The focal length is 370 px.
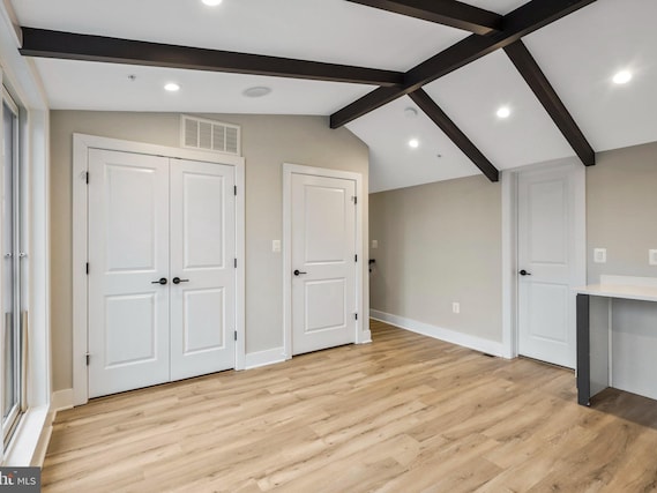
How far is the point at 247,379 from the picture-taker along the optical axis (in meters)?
3.32

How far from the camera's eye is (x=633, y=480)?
1875mm

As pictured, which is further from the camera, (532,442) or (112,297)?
(112,297)

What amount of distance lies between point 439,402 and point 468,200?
2.39 m

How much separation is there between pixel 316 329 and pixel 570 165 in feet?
9.79

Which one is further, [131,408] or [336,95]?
[336,95]

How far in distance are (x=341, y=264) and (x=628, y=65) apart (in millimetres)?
2927

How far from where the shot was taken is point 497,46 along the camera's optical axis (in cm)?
234

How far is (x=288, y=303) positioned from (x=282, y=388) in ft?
3.12

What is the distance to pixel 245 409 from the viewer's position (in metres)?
2.73

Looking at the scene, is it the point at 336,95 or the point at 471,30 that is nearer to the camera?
the point at 471,30

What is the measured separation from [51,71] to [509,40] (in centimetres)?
280

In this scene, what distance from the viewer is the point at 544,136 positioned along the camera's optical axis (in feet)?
10.4

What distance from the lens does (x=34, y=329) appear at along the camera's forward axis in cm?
248

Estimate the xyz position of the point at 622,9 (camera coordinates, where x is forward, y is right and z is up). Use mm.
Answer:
(2047, 1644, 1321)

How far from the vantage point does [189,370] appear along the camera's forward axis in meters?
3.32

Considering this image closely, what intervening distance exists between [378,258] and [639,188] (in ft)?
10.8

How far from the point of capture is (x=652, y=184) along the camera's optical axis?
2.85 meters

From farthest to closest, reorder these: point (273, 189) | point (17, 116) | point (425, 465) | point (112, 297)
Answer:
1. point (273, 189)
2. point (112, 297)
3. point (17, 116)
4. point (425, 465)

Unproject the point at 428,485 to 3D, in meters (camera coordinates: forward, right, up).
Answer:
(1.86, 0.51, -1.21)

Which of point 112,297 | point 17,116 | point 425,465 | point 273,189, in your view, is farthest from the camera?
point 273,189

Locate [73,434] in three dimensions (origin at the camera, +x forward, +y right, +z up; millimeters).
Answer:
(2377, -1642, -1212)

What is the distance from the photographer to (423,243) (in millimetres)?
4869
